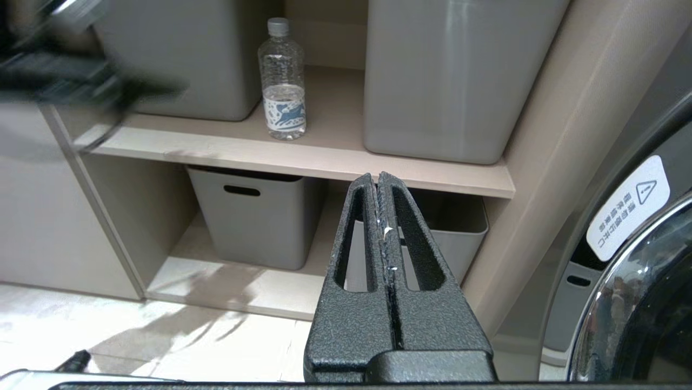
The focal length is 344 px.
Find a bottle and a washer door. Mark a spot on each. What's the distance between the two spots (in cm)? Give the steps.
Bottle: pixel (282, 81), depth ≈ 53.9 cm
Washer door: pixel (638, 303), depth ≈ 28.2 cm
Difference across the image ≈ 43.9 cm
Depth difference = 53.9 - 28.2 = 25.7 cm
Total distance = √(difference across the image² + depth difference²) = √(43.9² + 25.7²) = 50.9 cm
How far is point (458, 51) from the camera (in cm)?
44.5
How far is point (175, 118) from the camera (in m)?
0.636
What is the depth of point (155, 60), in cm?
56.0
